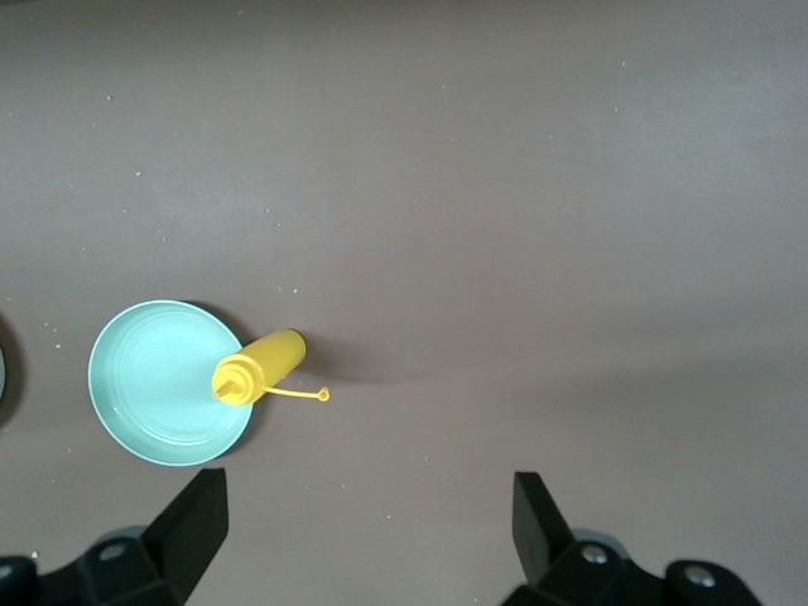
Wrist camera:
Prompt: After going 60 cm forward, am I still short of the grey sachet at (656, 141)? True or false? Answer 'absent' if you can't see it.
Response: absent

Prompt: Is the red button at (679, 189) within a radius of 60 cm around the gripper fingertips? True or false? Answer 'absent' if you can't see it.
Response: absent

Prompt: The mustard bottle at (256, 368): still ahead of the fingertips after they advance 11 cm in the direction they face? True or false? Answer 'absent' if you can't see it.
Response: true

